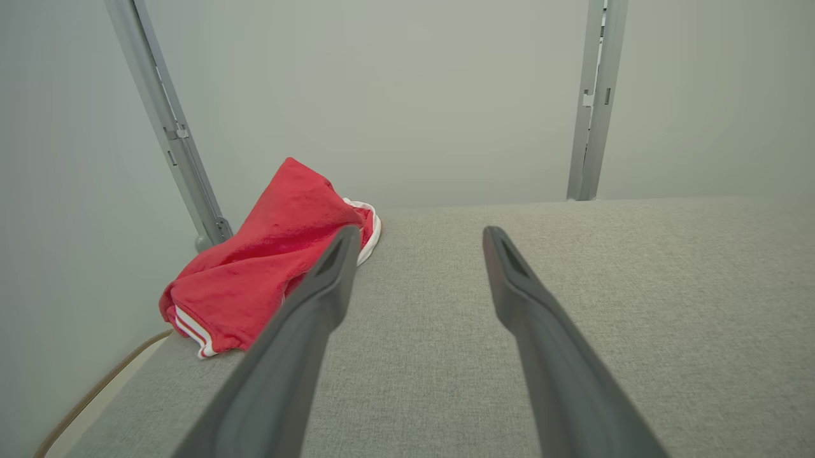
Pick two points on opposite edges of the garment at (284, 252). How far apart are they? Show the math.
Physical span ~ 19.8 cm
Opposite edges: (199, 344), (338, 196)
Apparent span = sqrt((338 - 199)**2 + (344 - 196)**2) = 203 px
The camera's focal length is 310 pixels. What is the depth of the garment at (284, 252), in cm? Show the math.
Depth = focal length * physical span / apparent span = 310 * 19.8 / 203 = 30.2 cm
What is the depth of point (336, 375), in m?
0.25
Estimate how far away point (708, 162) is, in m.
0.72
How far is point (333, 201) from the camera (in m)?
0.34
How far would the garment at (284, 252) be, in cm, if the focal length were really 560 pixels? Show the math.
Depth = focal length * physical span / apparent span = 560 * 19.8 / 203 = 54.6 cm
